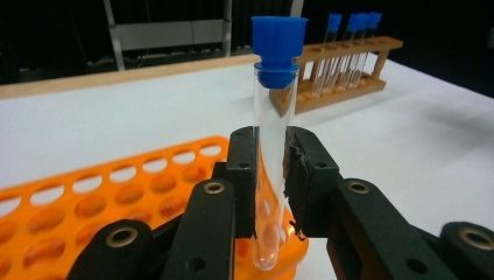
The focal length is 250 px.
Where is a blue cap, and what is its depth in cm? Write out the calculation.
Location: (279, 32)
Edge pixels: (279, 16), (279, 88)
Span in pixels = 88 - 16 = 72 px
Physical span ≈ 1.7 cm
Distance = focal length · physical span / span in pixels = 250 · 1.7 / 72 = 5.9 cm
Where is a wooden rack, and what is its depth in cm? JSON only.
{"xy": [383, 43], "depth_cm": 40.4}
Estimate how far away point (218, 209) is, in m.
0.063
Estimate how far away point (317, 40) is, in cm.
146.8
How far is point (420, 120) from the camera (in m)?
0.380
